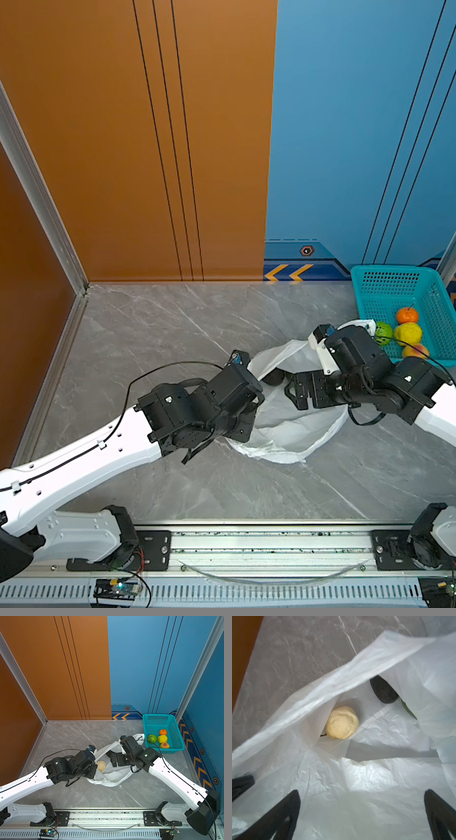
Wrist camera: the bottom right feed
distance from fingertips to the cream-white knobbly fruit located at <342, 722> (m)	0.21
